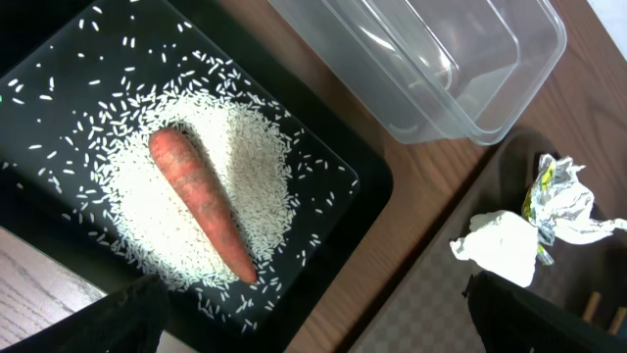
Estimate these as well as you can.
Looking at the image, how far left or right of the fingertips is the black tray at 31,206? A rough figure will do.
Left 7 inches.
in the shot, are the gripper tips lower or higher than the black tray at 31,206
Lower.
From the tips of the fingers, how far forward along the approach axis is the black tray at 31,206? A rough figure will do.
4 inches.
